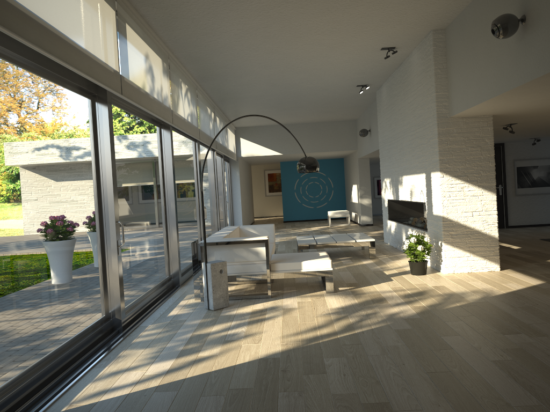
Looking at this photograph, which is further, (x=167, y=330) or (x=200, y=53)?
(x=200, y=53)

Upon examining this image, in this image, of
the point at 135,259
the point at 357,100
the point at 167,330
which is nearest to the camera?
the point at 167,330

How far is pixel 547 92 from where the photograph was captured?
4.52m

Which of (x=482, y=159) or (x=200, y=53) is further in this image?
(x=200, y=53)

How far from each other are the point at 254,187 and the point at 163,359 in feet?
58.0

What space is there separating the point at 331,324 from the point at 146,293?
2144 millimetres

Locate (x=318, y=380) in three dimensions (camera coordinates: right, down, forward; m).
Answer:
(0.27, 1.10, 2.90)

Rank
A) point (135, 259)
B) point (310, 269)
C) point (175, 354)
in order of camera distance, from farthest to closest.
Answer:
point (310, 269)
point (135, 259)
point (175, 354)

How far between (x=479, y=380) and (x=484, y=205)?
143 inches

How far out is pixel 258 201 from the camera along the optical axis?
69.0 ft

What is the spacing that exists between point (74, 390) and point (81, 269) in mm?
1089

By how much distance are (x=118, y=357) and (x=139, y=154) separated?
2371 millimetres

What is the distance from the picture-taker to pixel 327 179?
1710 centimetres

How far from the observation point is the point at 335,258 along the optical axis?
777 centimetres

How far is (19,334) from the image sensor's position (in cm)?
289

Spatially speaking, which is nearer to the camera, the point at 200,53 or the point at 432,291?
the point at 432,291

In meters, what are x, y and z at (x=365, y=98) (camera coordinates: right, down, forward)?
(1.97, -2.20, 10.36)

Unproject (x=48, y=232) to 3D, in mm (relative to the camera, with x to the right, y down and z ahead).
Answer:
(-1572, 223, 3300)

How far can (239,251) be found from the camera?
5.27 meters

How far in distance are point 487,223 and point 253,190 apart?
15.5 meters

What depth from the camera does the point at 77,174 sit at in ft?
12.5

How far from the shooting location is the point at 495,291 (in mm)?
4896

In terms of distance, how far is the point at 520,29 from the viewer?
13.3ft
